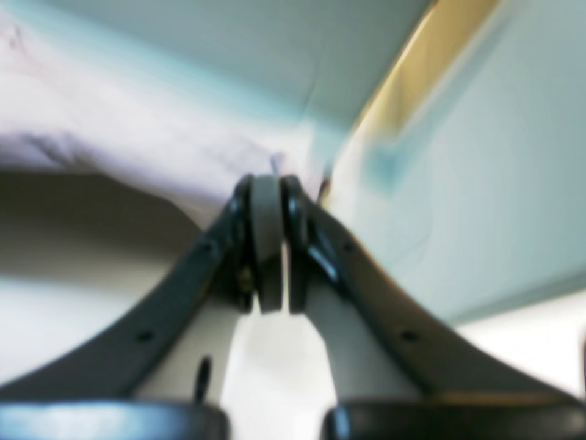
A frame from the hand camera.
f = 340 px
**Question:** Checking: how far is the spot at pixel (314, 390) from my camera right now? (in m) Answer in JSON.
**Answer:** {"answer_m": 0.35}

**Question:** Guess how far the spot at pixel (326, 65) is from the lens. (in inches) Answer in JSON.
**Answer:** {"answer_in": 22}

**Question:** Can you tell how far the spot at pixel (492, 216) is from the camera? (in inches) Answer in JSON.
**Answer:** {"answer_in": 13}

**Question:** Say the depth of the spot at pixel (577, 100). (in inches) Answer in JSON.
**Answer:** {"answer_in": 12}

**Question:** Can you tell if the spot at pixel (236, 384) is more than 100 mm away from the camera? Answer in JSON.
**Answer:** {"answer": true}

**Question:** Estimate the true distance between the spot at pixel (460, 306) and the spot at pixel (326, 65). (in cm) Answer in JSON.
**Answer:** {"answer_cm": 42}

